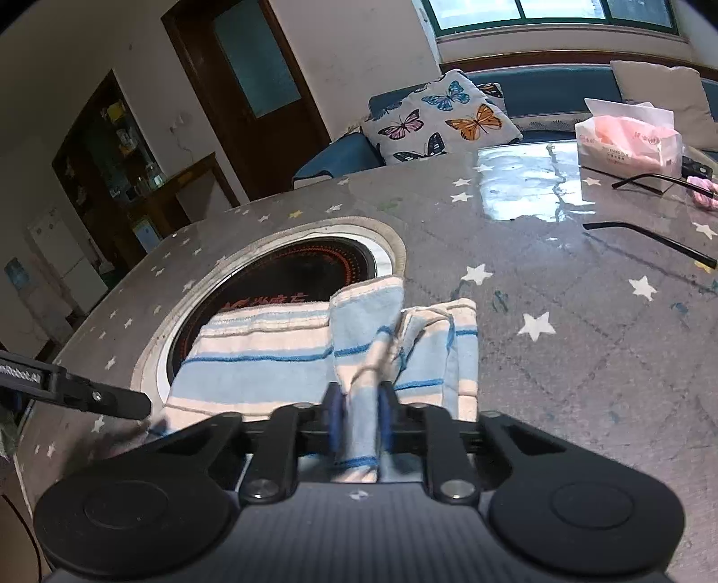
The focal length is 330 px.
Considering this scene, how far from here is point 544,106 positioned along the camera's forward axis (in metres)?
1.264

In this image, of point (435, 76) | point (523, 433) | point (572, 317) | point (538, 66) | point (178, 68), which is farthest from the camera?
point (178, 68)

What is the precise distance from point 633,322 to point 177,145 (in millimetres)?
3067

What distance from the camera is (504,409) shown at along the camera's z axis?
0.152m

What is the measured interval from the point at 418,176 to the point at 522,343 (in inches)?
13.17

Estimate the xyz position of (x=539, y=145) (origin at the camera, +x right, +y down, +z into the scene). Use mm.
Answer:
(271, -252, 404)

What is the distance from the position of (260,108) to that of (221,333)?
2.667 metres

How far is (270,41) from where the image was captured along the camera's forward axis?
6.012 ft

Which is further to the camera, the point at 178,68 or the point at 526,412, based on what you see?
the point at 178,68

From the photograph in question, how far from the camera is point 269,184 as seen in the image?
2.550 metres

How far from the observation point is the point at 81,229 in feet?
11.056

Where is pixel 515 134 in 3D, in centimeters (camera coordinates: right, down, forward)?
(68.0, -77.4, 119.1)

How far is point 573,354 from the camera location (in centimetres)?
15.6

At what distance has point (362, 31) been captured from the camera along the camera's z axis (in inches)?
55.58

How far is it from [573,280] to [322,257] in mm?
247

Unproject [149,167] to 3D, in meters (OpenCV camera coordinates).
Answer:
(-1.741, -1.200, 2.184)

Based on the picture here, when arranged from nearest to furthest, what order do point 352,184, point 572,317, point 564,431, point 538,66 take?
point 564,431 → point 572,317 → point 352,184 → point 538,66

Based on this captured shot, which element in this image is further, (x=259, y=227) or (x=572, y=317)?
(x=259, y=227)

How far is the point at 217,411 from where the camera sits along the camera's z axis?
188 mm

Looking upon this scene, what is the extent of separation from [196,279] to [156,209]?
6.293 feet

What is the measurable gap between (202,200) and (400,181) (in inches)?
107.90

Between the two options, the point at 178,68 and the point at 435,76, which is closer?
the point at 435,76

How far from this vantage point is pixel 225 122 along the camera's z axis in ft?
6.949
